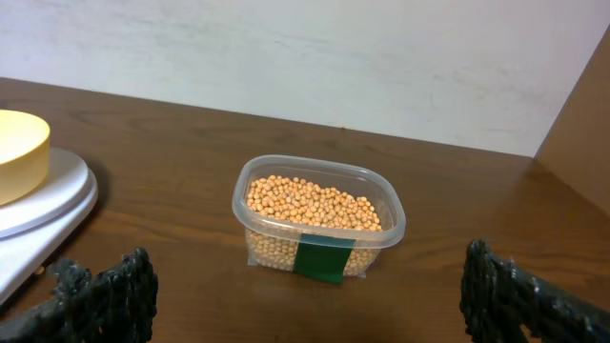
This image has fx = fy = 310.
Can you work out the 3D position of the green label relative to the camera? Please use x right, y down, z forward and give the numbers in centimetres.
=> (1.6, 8.1, 27.5)
